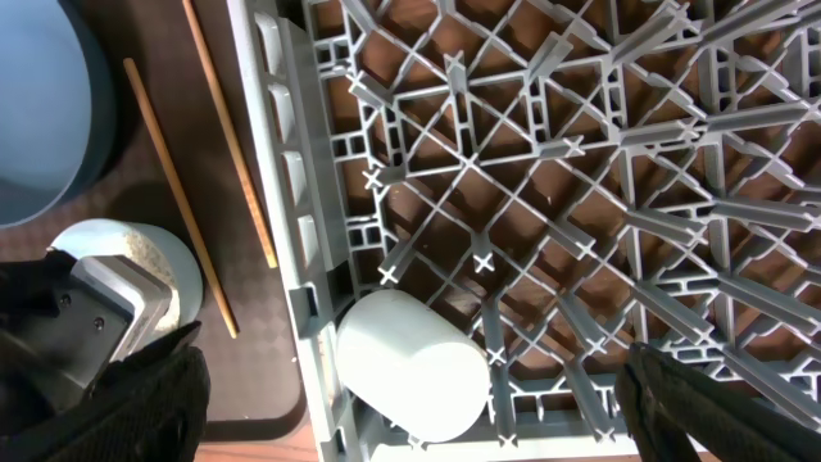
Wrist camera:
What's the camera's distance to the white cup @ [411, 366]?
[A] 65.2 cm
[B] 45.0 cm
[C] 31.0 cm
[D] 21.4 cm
[D]
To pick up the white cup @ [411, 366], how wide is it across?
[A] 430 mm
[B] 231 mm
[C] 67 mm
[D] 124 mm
[C]
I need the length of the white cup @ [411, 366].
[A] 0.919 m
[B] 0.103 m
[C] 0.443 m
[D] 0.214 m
[B]
